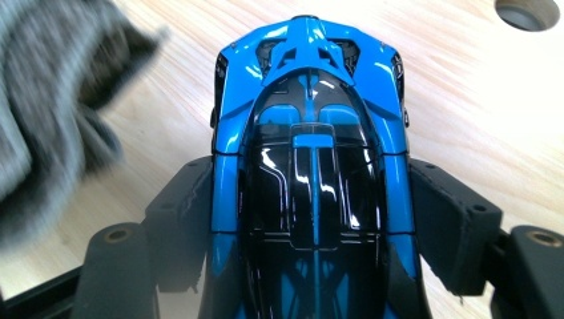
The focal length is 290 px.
Q: What is the distance between the camera and the blue toy car located at (311, 165)? (in inches)
A: 3.1 inches
Q: For point (503, 37) and point (307, 76), which is farther from the camera?
A: point (503, 37)
Q: Checking: how far is point (341, 132) from my camera right now? (in inches)
A: 3.2 inches
Q: Can you tell how far point (302, 47) is from the camera? (in inches)
A: 3.6 inches
Q: how far away is point (414, 258) from the camera in this shot
(in inches)
A: 3.0 inches
